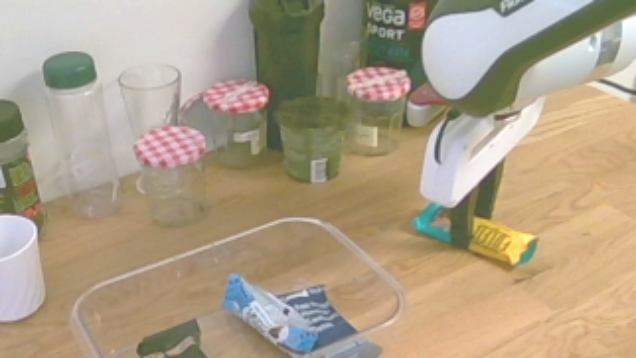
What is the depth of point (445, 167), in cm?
71.3
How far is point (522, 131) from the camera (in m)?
0.81
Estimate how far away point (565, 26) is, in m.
0.50
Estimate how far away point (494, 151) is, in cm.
76.9
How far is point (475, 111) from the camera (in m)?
0.60
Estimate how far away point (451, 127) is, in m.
0.70
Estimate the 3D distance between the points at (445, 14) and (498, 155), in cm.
24.0
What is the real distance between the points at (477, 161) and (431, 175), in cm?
5.3
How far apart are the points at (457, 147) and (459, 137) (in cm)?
0.9
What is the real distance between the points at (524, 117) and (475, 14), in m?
0.28
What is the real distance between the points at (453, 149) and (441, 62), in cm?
13.0
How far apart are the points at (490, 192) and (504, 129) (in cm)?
8.9
